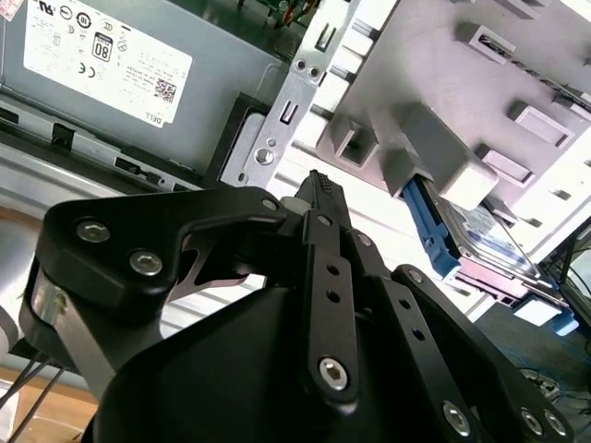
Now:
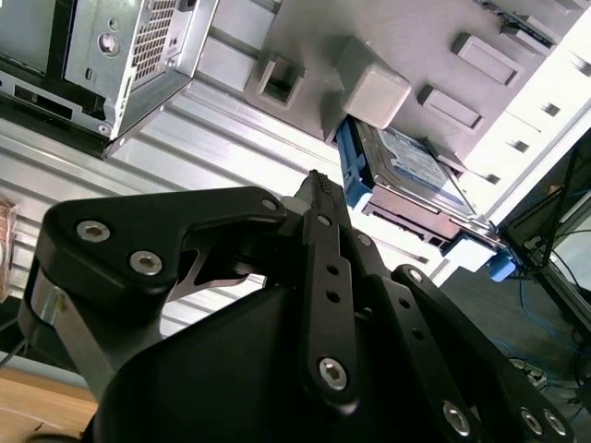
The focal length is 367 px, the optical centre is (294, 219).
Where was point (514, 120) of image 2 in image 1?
[559, 173]
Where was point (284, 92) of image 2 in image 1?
[354, 150]
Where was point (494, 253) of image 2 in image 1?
[559, 312]
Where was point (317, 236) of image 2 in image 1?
on the gripper
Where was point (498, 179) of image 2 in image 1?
[540, 223]
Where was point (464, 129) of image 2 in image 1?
[515, 183]
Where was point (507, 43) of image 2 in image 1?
[558, 110]
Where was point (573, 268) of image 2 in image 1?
[589, 282]
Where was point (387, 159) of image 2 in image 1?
[460, 223]
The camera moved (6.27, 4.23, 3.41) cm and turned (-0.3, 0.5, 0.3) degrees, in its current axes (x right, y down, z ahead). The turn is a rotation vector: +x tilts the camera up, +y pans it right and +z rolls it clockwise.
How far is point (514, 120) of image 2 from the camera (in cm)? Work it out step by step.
In image 1: (559, 173)
Lens distortion: small
With the camera's turn undone = (559, 173) rotated by (0.3, -0.5, -0.3) degrees = (554, 170)
Parallax in y = 170 - 120 = 50 px
Pixels from centre = 170 - 219 = -49 px
Depth = (focal length · move down - pixels from centre · move ahead) / parallax = (367 · 4.23 - (-49) · 3.41) / 50 = (1552.41 - (-167.09)) / 50 = 1719.5 / 50 = 34.4 cm
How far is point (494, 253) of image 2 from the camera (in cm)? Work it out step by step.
In image 1: (559, 312)
Lens distortion: small
With the camera's turn undone = (559, 312) rotated by (0.3, -0.5, -0.3) degrees = (554, 308)
Parallax in x = 554 - 494 = 60 px
Pixels from centre = 554 - 294 = 260 px
Depth = (focal length · move right - pixels from centre · move ahead) / parallax = (367 · 6.27 - 260 · 3.41) / 60 = (2301.09 - 886.6) / 60 = 1414.49 / 60 = 23.6 cm
